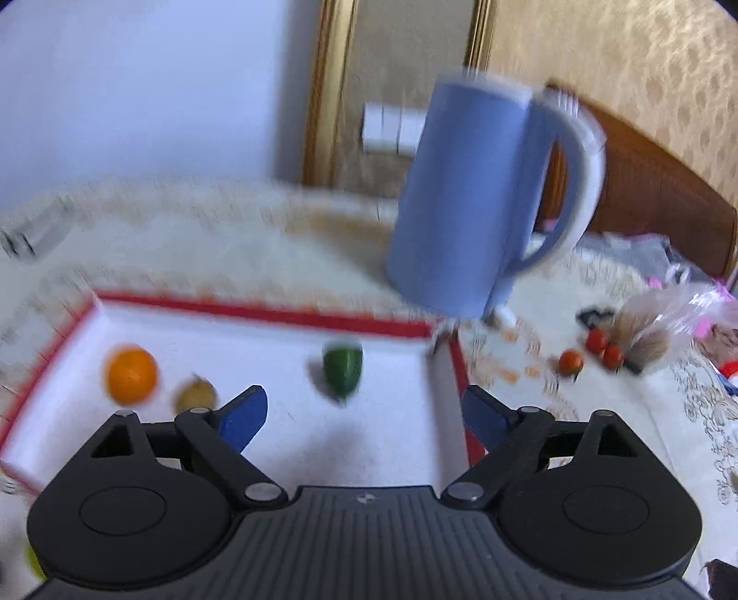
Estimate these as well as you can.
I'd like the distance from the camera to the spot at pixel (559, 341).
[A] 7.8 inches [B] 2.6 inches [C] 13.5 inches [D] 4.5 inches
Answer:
[C]
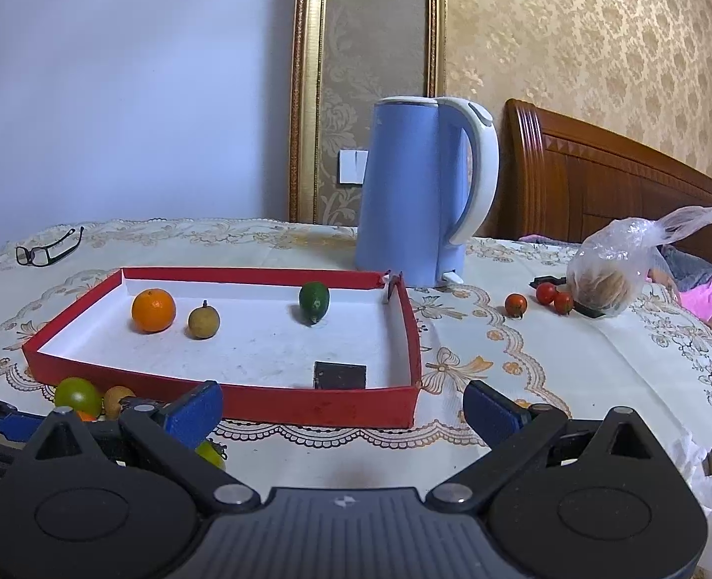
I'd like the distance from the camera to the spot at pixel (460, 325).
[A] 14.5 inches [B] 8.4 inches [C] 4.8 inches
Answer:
[A]
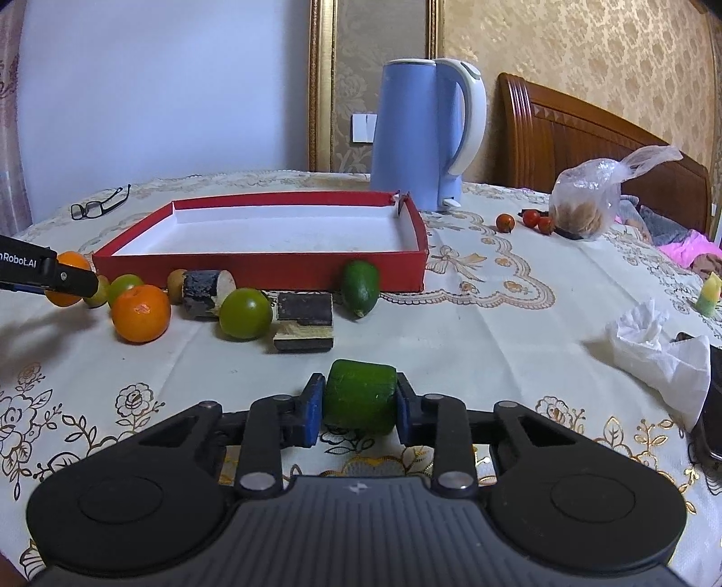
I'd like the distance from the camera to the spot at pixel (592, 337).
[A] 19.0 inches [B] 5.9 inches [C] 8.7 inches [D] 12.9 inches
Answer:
[C]
